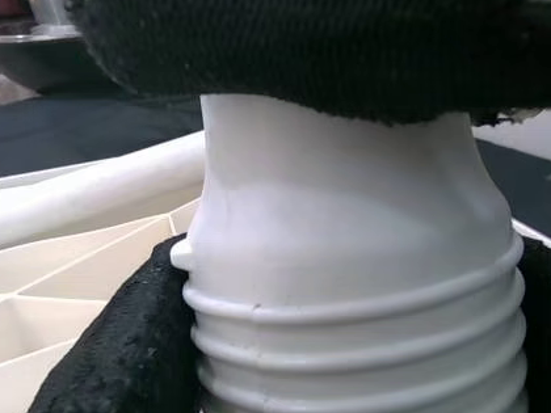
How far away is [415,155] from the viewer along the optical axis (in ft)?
0.210

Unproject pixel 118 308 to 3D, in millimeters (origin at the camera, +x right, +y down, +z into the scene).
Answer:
(-21, 14, 72)

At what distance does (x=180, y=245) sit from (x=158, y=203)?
266 millimetres

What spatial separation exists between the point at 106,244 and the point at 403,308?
9.86 inches

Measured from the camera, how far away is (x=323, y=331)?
0.064 metres

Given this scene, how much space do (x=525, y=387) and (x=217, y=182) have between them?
52 millimetres

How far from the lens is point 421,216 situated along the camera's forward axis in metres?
0.063

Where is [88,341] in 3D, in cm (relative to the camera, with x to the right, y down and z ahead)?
(-2.3, 1.7, 6.7)

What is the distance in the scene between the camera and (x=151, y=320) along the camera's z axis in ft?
0.227

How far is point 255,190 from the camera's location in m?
0.068

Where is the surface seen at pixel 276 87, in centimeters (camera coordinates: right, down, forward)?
(0.0, -1.3, 5.7)

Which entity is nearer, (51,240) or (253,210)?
(253,210)

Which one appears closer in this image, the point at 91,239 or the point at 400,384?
the point at 400,384

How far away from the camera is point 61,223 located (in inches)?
12.47

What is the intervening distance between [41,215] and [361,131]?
0.290 metres

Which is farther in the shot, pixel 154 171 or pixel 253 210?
pixel 154 171

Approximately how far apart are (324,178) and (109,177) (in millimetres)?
292

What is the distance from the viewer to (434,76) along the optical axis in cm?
5.1

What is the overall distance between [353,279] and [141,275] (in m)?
0.033

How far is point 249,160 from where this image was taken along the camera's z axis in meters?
0.068

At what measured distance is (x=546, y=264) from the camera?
0.074 metres
